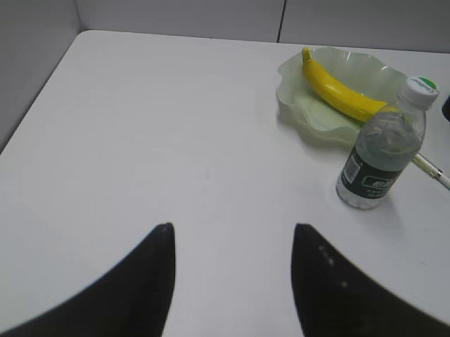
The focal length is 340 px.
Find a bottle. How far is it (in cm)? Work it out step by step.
Position in the image: (389, 140)
Edges: (344, 201), (432, 82)
Span in pixels = sqrt((432 - 344)**2 + (201 - 82)**2) = 148 px
Physical span ~ 16.7 cm
Depth = focal length * physical span / span in pixels = 340 * 16.7 / 148 = 38.4 cm
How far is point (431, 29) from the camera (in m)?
0.680
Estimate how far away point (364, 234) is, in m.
0.404
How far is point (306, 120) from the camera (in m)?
0.477
